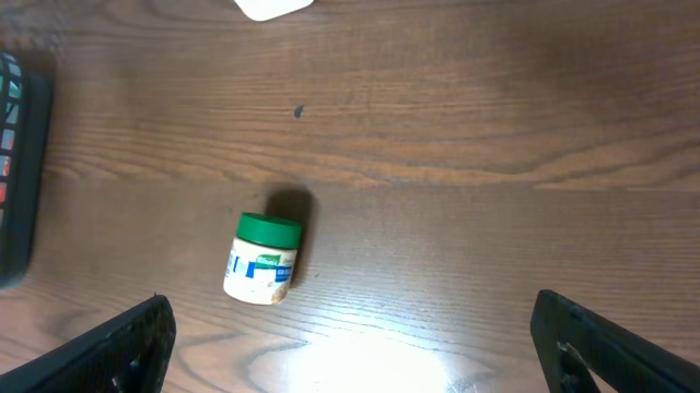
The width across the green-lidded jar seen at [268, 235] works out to 6 cm.
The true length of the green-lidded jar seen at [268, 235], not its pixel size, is 9 cm.
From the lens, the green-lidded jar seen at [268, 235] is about 35 cm away.
